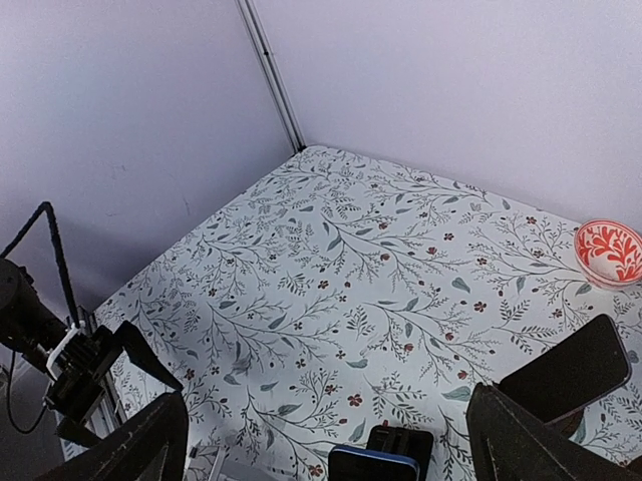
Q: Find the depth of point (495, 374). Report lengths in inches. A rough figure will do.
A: Roughly 13 inches from the viewpoint.
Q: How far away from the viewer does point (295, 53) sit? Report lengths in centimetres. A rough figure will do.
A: Roughly 72 centimetres.
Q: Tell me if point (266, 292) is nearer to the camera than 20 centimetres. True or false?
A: false
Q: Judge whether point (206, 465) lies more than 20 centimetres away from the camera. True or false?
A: true
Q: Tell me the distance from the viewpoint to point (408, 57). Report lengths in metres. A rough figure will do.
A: 0.53 metres, roughly.
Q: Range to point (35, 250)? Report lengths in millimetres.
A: Its depth is about 577 millimetres.
